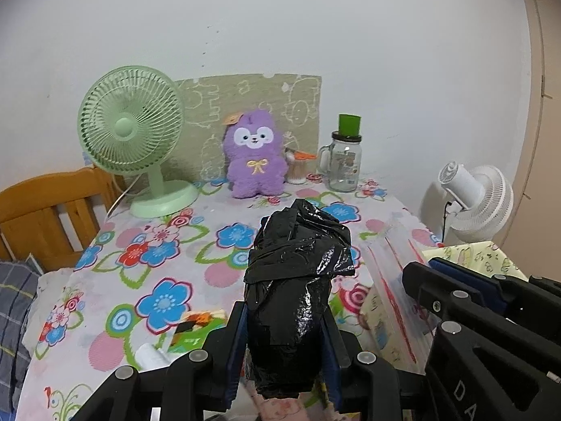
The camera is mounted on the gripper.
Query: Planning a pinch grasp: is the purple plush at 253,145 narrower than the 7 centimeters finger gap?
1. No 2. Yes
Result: 1
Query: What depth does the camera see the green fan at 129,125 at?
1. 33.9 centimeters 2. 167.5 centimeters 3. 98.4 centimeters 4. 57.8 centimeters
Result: 1
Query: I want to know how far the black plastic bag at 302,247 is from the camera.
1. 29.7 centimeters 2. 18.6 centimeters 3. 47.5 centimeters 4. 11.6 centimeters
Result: 4
